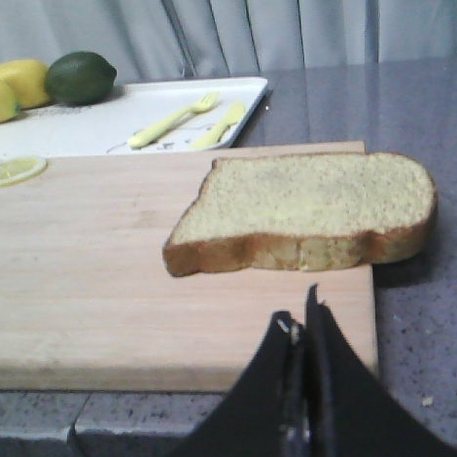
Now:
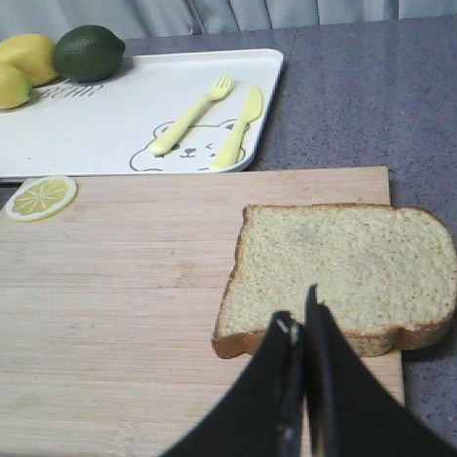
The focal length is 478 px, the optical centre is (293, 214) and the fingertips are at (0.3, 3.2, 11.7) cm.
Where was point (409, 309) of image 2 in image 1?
[380, 218]
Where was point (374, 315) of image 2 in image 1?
[342, 223]
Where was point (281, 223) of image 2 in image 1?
[251, 168]
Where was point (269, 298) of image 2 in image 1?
[231, 217]
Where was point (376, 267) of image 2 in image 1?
[347, 192]
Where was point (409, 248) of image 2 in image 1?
[381, 178]
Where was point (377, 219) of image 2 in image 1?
[350, 161]
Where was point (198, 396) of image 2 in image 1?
[142, 307]
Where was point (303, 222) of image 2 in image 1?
[274, 166]
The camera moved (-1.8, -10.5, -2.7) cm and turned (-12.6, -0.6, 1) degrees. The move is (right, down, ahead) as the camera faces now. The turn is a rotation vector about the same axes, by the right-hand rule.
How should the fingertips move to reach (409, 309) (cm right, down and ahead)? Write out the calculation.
Match in image 1: (380, 218)
Lens distortion: small
With the camera's turn undone = (380, 218) rotated by (12.6, 0.6, -1) degrees = (386, 110)
Shift in y = 110 - 309 = -199 px
Pixels from centre = 110 - 214 = -104 px
Depth = (focal length * move down - pixels from centre * move ahead) / shift = (478 * (-10.5) - (-104) * (-2.7)) / (-199) = (-5019 - 280.8) / (-199) = -5299.8 / (-199) = 26.6 cm
Right of the camera = (x - centre x) * depth / focal length = (409 - 293) * 26.6 / 478 = 6.5 cm
Down from the camera = (y - centre y) * depth / focal length = (309 - 214) * 26.6 / 478 = 5.3 cm
From the fingertips = (right, down, depth) - fingertips = (6.5, 5.3, 26.6) - (0.3, 3.2, 11.7) = (6.2, 2.1, 14.9) cm
Between the fingers? no
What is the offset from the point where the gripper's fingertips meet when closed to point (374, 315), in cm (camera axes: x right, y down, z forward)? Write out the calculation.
Match in image 1: (342, 223)
Lens distortion: small
With the camera's turn undone = (342, 223) rotated by (12.6, 0.6, -1) degrees = (347, 116)
Shift in y = 116 - 315 = -199 px
Pixels from centre = 116 - 214 = -98 px
Depth = (focal length * move down - pixels from centre * move ahead) / shift = (478 * (-10.5) - (-98) * (-2.7)) / (-199) = (-5019 - 264.6) / (-199) = -5283.6 / (-199) = 26.6 cm
Right of the camera = (x - centre x) * depth / focal length = (374 - 293) * 26.6 / 478 = 4.5 cm
Down from the camera = (y - centre y) * depth / focal length = (315 - 214) * 26.6 / 478 = 5.6 cm
From the fingertips = (right, down, depth) - fingertips = (4.5, 5.6, 26.6) - (0.3, 3.2, 11.7) = (4.2, 2.4, 14.9) cm
Between the fingers? no
